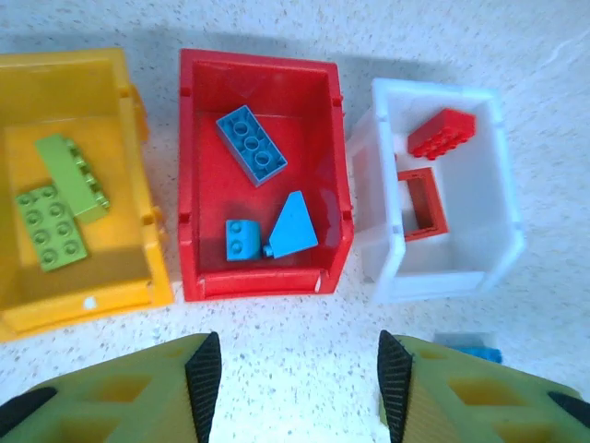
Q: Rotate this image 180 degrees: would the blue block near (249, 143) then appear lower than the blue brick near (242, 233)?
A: yes
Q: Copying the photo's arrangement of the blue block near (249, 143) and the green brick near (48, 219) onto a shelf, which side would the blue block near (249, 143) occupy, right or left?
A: right
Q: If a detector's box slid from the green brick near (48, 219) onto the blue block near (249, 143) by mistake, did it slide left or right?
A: right
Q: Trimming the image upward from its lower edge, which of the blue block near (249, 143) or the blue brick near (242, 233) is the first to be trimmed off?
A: the blue brick
